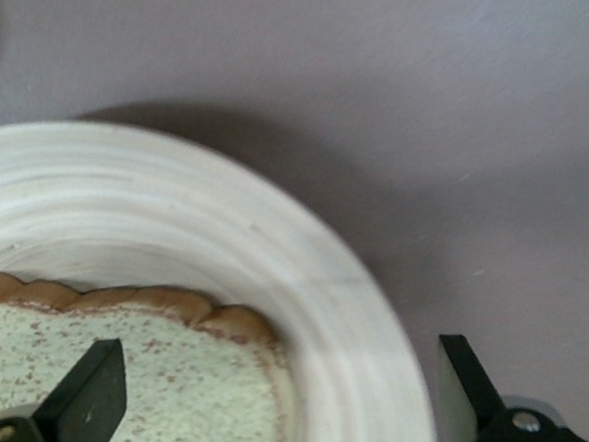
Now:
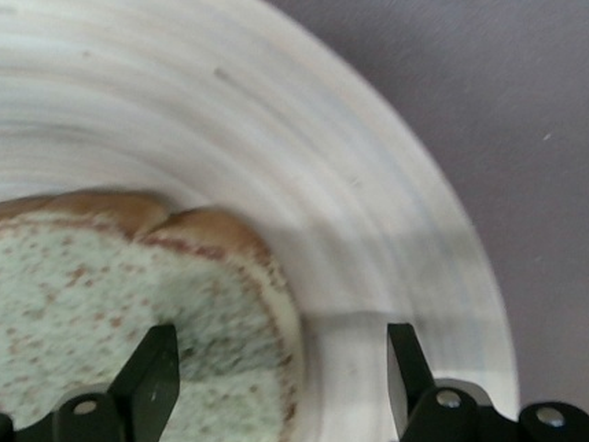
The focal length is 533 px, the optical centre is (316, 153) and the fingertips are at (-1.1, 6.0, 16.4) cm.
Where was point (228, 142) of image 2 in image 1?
[255, 267]
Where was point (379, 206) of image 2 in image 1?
[349, 319]
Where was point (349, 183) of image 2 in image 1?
[330, 302]
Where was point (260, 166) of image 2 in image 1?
[274, 284]
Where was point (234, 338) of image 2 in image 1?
[247, 398]
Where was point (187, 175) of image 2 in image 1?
[227, 283]
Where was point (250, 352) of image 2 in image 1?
[258, 408]
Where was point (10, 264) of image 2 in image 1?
[108, 334]
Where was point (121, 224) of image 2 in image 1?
[182, 315]
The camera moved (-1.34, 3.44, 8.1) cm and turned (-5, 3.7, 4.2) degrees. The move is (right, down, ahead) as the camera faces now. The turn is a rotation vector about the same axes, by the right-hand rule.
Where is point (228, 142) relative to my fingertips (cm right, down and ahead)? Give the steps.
In image 1: (255, 267)
Lens distortion: small
Corrected for the turn = (255, 267) rotated by (5, -3.7, -4.2) degrees = (228, 225)
Parallax in y = 225 - 142 = 83 px
Pixels from centre = 225 - 153 = 72 px
Depth = (focal length * move down - pixels from centre * move ahead) / parallax = (533 * 3.44 - 72 * 8.1) / 83 = (1833.52 - 583.2) / 83 = 1250.32 / 83 = 15.1 cm
Right of the camera = (x - centre x) * depth / focal length = (228 - 316) * 15.1 / 533 = -2.5 cm
Down from the camera = (y - centre y) * depth / focal length = (142 - 153) * 15.1 / 533 = -0.3 cm
From the fingertips = (right, down, depth) - fingertips = (-2.5, -0.3, 15.1) - (-1.1, 6.0, 16.4) = (-1.4, -6.3, -1.3) cm
Between the fingers? no
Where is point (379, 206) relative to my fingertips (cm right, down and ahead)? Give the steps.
In image 1: (349, 319)
Lens distortion: small
Corrected for the turn = (349, 319) rotated by (5, -3.7, -4.2) degrees = (324, 267)
Parallax in y = 267 - 206 = 61 px
Pixels from centre = 267 - 153 = 114 px
Depth = (focal length * move down - pixels from centre * move ahead) / parallax = (533 * 3.44 - 114 * 8.1) / 61 = (1833.52 - 923.4) / 61 = 910.12 / 61 = 14.9 cm
Right of the camera = (x - centre x) * depth / focal length = (379 - 316) * 14.9 / 533 = 1.8 cm
Down from the camera = (y - centre y) * depth / focal length = (206 - 153) * 14.9 / 533 = 1.5 cm
From the fingertips = (right, down, depth) - fingertips = (1.8, 1.5, 14.9) - (-1.1, 6.0, 16.4) = (2.9, -4.5, -1.5) cm
Between the fingers? no
